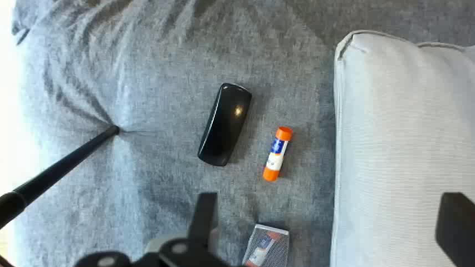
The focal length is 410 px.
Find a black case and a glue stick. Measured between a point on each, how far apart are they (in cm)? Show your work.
Black case: pixel (225, 124), depth ≈ 76.4 cm
Glue stick: pixel (277, 154), depth ≈ 75.2 cm
Offset across the image ≈ 11.2 cm
Depth offset = 76.4 - 75.2 = 1.2 cm
Total distance = sqrt(offset across the image^2 + depth offset^2) = sqrt(11.2^2 + 1.2^2) = 11.3 cm
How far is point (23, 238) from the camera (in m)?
0.872
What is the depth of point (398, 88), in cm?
59.5
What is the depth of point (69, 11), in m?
0.836
